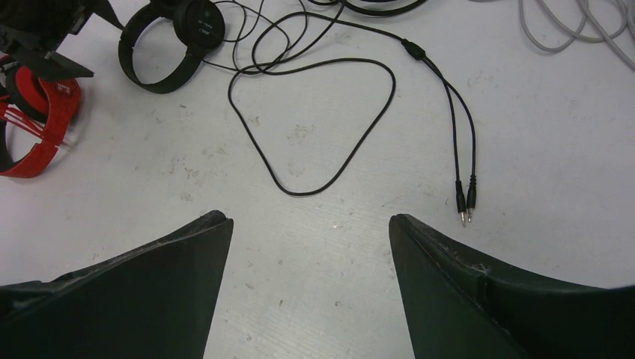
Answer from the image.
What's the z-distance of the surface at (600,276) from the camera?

About 28.8 cm.

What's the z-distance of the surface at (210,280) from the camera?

About 12.2 cm.

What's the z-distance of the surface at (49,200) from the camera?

About 48.7 cm.

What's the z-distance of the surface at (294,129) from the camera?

About 41.4 cm.

